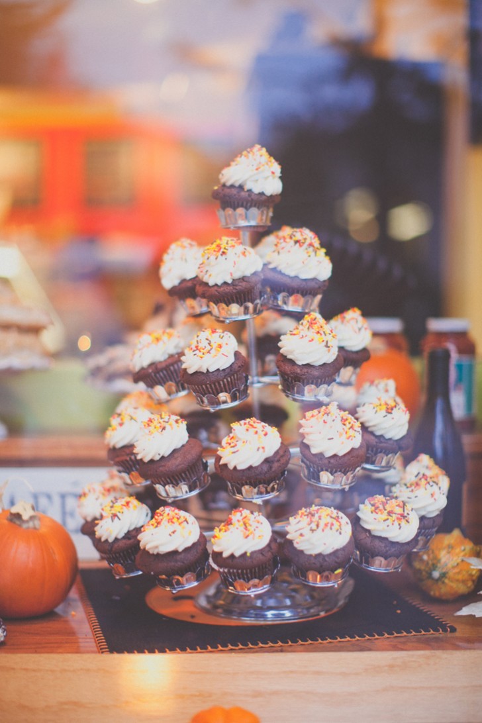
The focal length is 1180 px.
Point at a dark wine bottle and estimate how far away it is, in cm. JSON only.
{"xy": [442, 434], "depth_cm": 131.4}
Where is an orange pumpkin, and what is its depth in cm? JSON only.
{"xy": [394, 371], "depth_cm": 146.5}
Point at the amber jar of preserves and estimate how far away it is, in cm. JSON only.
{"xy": [458, 363], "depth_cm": 148.3}
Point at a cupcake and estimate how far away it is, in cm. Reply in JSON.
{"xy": [308, 359], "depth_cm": 112.1}
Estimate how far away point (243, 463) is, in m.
1.09
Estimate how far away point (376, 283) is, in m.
1.63
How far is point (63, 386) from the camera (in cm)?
162.5
